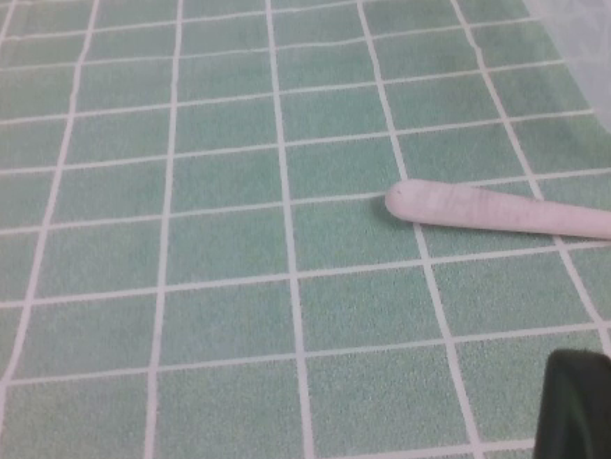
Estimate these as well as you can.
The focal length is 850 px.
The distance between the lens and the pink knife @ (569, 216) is 31.7 centimeters.
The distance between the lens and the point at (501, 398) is 26.3 centimeters.
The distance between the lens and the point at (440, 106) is 38.6 centimeters.
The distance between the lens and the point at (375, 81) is 40.8 centimeters.
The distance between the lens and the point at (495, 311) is 29.1 centimeters.
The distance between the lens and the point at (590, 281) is 29.6 centimeters.
